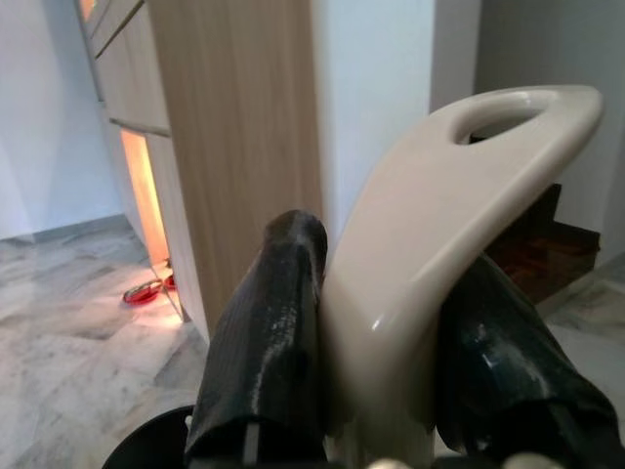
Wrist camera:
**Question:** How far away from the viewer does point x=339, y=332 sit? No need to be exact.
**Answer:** 6 centimetres

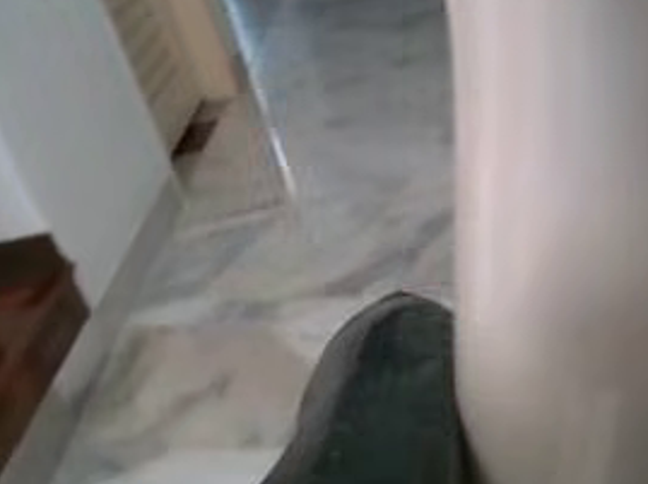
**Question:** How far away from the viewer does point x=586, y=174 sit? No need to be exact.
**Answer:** 6 centimetres

